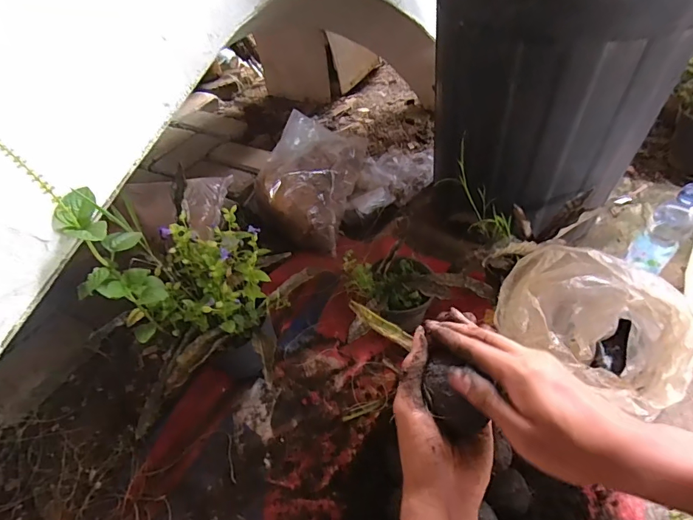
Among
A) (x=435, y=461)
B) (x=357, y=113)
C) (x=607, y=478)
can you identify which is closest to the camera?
(x=607, y=478)

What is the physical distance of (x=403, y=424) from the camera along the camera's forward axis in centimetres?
31.4

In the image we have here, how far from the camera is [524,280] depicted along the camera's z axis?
0.59 m

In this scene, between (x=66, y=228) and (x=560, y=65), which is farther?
(x=560, y=65)

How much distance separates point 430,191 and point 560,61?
54.4cm

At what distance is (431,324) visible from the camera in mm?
343

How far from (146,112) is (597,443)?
2.120 feet

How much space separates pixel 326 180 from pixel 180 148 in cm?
54.7

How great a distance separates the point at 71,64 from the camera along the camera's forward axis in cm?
55.7

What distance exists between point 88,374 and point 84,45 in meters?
0.58

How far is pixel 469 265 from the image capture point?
2.590 ft

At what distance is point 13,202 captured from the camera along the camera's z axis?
19.22 inches

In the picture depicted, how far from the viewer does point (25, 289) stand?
49.1cm

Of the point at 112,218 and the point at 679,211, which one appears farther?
the point at 679,211

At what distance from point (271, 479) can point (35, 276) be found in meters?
0.43

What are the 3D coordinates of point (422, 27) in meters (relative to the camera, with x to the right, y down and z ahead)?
(0.199, -0.605, 1.118)

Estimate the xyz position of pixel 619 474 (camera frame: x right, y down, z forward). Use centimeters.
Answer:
(15.7, 12.4, 24.7)

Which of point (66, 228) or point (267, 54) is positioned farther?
point (267, 54)

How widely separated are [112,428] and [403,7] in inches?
44.29

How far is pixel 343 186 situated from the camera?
1.01 meters

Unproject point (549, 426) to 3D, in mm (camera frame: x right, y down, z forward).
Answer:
(123, 101, 262)

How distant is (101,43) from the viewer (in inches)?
23.04

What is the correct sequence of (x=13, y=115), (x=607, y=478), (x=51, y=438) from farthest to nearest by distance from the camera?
(x=51, y=438) → (x=13, y=115) → (x=607, y=478)
